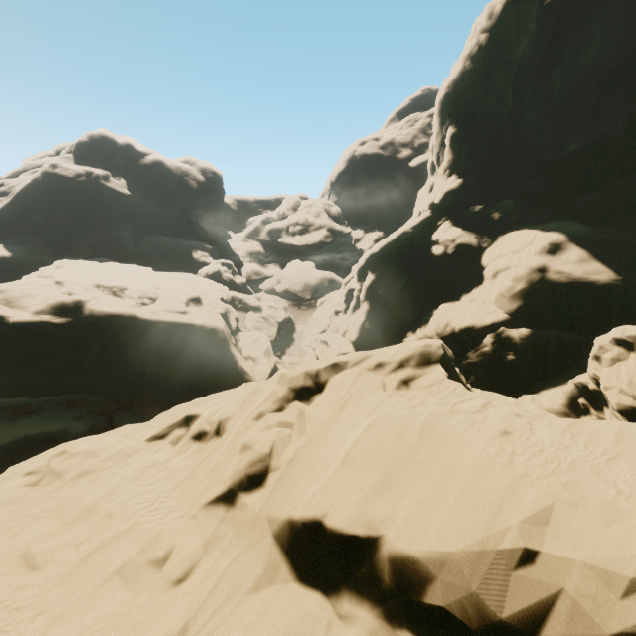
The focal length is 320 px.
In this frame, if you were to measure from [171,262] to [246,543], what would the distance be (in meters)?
63.3

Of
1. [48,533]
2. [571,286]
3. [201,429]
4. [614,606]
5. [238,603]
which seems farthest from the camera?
[571,286]

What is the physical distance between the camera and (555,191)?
32.9 meters

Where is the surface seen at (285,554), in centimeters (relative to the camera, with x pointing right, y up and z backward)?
(-73, -531, -716)

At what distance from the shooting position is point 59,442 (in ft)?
109

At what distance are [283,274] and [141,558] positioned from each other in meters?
71.2

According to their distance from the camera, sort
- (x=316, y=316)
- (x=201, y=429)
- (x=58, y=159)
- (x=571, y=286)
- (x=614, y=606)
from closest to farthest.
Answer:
(x=614, y=606)
(x=201, y=429)
(x=571, y=286)
(x=316, y=316)
(x=58, y=159)

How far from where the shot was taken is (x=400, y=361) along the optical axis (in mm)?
10953

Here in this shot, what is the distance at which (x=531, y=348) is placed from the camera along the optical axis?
25438 mm

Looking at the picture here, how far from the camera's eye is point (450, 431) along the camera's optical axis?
7117mm

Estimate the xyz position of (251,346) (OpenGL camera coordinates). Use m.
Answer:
(-8.64, -3.70, -41.56)

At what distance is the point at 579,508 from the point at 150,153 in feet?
312

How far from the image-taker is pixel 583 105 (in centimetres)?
3022

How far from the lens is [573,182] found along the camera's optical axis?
1256 inches

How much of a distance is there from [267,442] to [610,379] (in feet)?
61.1

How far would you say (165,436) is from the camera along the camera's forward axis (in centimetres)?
1176

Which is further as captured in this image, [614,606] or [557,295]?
[557,295]

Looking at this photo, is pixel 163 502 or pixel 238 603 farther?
pixel 163 502

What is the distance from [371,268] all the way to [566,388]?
22.8 meters

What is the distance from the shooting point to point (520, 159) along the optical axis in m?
34.7

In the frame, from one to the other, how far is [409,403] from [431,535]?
3.67m

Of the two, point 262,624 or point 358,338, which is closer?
point 262,624

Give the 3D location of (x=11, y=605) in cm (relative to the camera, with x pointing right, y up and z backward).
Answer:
(-691, -649, -717)
